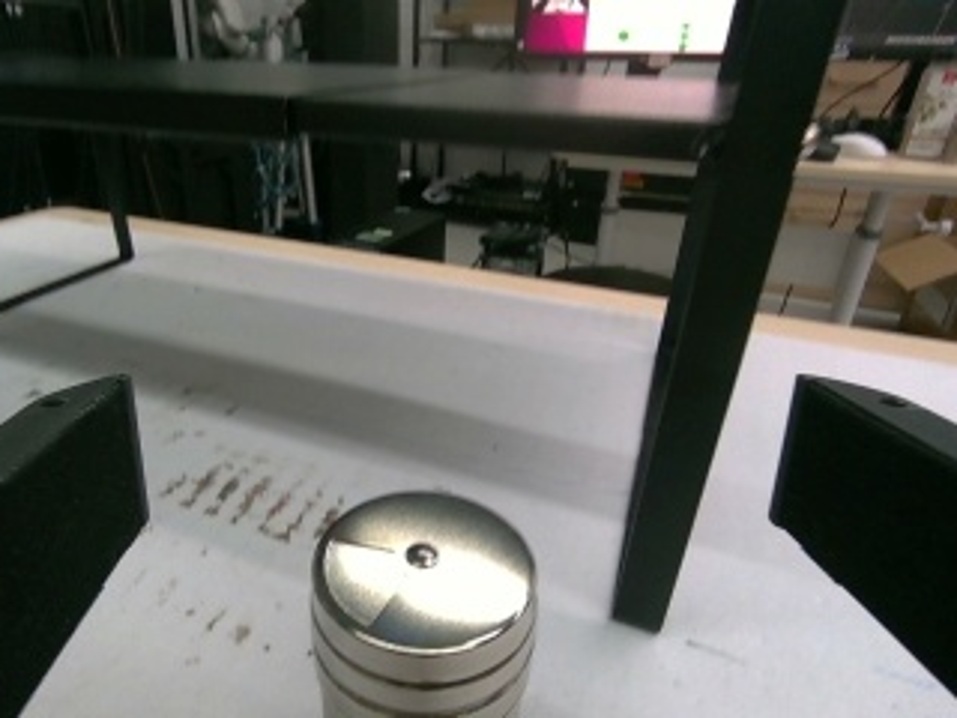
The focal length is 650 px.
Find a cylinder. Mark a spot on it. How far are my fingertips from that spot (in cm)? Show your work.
Where the fingertips would meet: at (448, 406), depth ≈ 11.2 cm
Cylinder: at (423, 596), depth ≈ 10.9 cm
Ahead = object depth - fingertip depth = 10.9 - 11.2 = -0.3 cm
Right of the fingertips ≈ -0.5 cm
Down from the fingertips ≈ 3.2 cm
Straight-line distance = sqrt(ahead^2 + right^2 + down^2) = sqrt((-0.3)^2 + (-0.5)^2 + 3.2^2) = 3.3 cm
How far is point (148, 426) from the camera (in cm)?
29.8
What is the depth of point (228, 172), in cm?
208.6
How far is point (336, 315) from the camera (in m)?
0.416
